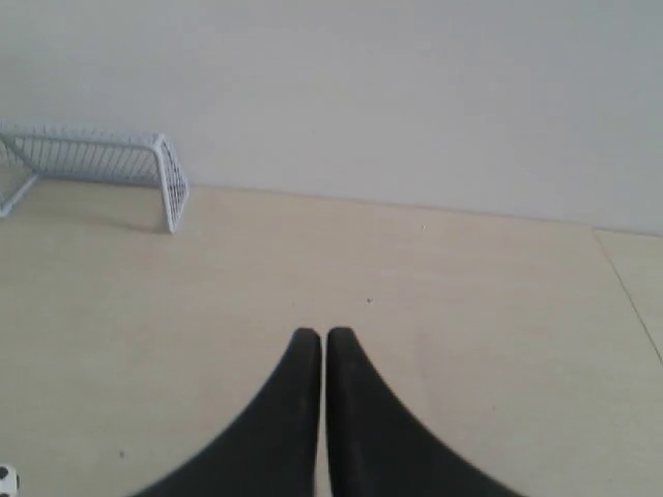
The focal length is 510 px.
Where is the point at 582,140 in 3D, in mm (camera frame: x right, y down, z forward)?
(287, -98, 585)

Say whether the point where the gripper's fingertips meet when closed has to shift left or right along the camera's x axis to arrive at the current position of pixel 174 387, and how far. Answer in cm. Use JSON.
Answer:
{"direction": "left", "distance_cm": 13.4}

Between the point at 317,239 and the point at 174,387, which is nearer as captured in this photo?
the point at 174,387

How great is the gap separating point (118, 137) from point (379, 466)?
51.1cm

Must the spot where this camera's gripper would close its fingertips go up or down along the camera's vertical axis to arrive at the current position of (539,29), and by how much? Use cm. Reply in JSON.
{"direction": "up", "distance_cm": 22.4}

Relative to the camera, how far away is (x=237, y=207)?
0.636 metres

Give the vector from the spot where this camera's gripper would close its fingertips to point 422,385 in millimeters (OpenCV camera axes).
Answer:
(85, 114, 350)

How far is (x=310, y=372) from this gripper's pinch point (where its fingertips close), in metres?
0.028

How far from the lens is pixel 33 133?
505 mm

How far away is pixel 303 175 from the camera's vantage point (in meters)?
0.640

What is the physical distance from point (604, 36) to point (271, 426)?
1.810 ft

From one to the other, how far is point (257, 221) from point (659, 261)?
1.622 feet

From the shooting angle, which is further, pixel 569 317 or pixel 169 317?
pixel 569 317

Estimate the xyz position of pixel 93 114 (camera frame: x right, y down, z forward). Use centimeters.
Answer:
(-27.3, -13.0, 59.4)

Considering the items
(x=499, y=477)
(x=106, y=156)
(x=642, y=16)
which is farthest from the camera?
(x=106, y=156)

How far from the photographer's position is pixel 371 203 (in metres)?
0.665

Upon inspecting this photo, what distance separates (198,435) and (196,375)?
0.055 meters

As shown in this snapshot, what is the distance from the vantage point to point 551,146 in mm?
592

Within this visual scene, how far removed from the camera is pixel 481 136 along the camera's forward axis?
0.587 meters

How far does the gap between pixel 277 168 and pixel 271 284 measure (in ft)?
0.531

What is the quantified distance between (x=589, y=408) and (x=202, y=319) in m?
0.371

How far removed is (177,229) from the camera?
1.956ft

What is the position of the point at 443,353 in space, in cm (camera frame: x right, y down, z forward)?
(11.1, 12.4, 49.9)

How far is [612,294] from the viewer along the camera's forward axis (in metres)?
0.582

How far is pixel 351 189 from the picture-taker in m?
0.652

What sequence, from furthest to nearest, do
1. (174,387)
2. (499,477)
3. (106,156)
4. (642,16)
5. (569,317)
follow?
1. (106,156)
2. (569,317)
3. (642,16)
4. (174,387)
5. (499,477)

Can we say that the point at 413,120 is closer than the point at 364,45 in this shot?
No
